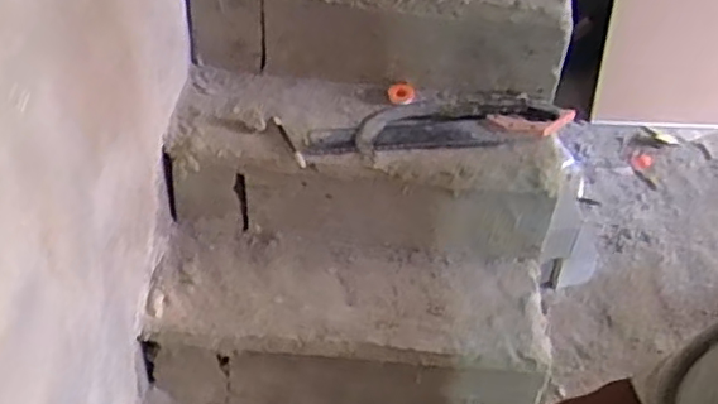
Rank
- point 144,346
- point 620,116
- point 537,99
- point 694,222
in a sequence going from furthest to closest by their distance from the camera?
point 620,116, point 694,222, point 537,99, point 144,346

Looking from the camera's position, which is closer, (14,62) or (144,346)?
(14,62)

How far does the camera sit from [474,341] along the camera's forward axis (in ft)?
4.589

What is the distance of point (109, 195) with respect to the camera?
3.801ft

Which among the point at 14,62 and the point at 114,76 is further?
the point at 114,76

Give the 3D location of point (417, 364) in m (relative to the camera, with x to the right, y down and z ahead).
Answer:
(0.109, 0.303, 1.396)

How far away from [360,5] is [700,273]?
1143 millimetres

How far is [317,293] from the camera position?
1.472 metres

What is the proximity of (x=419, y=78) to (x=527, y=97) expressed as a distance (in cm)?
22.6

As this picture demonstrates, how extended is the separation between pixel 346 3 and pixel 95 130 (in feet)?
1.888

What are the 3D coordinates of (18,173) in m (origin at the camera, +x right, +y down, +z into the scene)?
(-0.379, -0.032, 0.833)

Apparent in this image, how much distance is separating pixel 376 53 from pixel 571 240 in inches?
24.32

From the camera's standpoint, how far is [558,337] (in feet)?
5.562

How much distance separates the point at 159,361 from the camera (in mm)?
1445

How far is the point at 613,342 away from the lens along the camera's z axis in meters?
1.713

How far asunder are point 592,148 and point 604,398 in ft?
6.153

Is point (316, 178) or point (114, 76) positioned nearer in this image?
point (114, 76)

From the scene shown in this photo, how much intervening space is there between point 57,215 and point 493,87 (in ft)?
3.077

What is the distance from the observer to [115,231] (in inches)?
46.77

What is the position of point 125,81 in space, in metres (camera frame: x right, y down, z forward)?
(-0.372, -0.193, 1.196)

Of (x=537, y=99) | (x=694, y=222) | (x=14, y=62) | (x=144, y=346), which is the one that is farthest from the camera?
(x=694, y=222)

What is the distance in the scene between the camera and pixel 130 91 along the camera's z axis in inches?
48.03

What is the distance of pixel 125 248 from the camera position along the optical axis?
1.224 m
